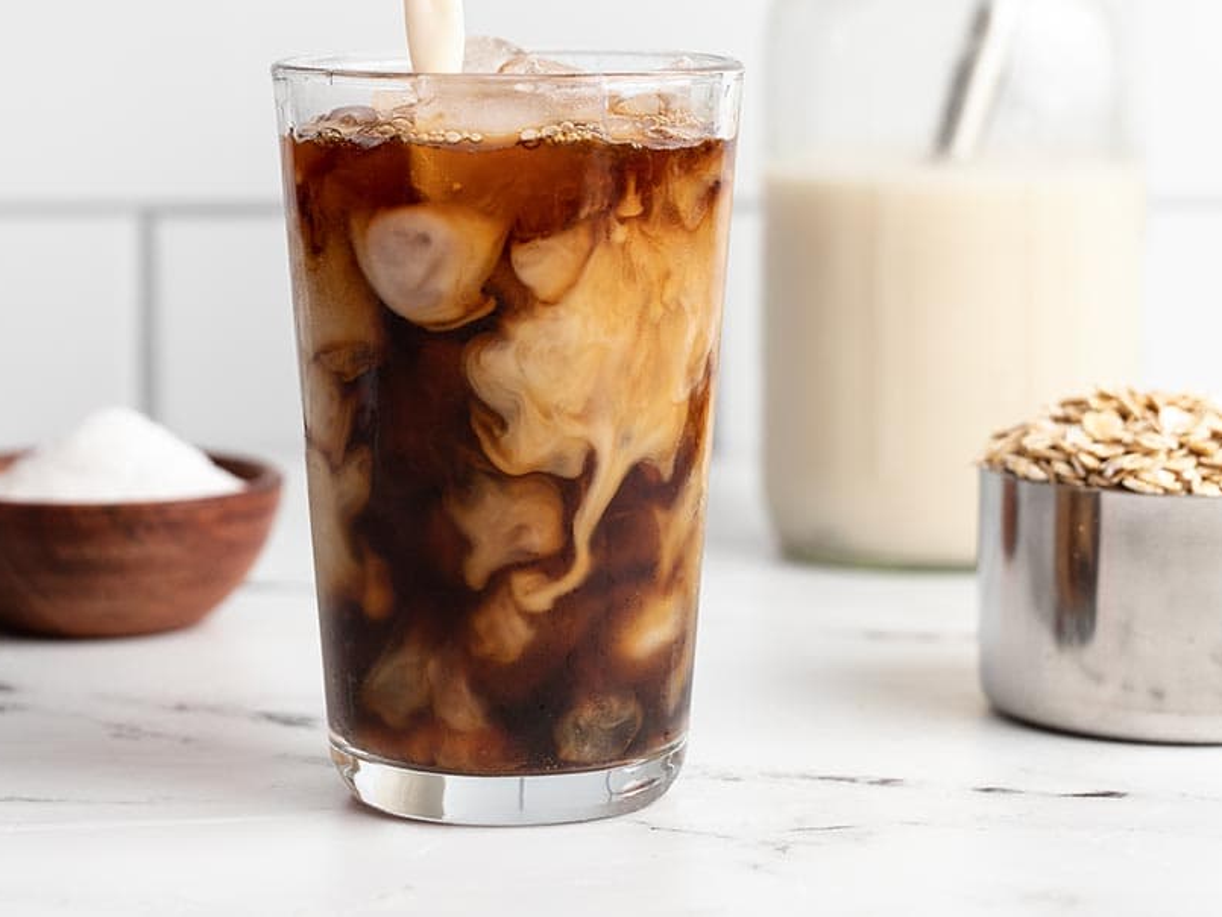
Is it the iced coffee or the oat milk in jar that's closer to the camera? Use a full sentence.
In the depth comparison of the iced coffee and the oat milk in jar, the closer one is the iced coffee.

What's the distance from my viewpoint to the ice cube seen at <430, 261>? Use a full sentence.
Seen from the camera, the ice cube seen at <430, 261> lies at a depth of 24.8 inches.

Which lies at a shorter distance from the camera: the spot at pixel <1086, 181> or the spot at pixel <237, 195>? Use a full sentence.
Between the spot at pixel <1086, 181> and the spot at pixel <237, 195>, the one closer to the camera is the spot at pixel <1086, 181>.

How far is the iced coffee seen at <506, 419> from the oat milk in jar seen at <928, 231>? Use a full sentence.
The oat milk in jar seen at <928, 231> lies at a distance from the iced coffee seen at <506, 419> of about 9.4 inches.

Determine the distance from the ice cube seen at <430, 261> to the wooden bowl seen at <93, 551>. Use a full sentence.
Between the ice cube seen at <430, 261> and the wooden bowl seen at <93, 551>, the distance is 6.8 inches.

